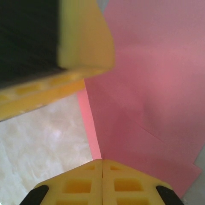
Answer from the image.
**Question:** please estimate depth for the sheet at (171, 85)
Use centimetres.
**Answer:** 10.7 cm

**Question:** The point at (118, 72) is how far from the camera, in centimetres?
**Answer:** 13.0 cm

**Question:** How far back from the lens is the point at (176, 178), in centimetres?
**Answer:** 10.0 cm

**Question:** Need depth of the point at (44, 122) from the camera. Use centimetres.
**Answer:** 15.9 cm

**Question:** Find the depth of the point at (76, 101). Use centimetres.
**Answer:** 14.3 cm

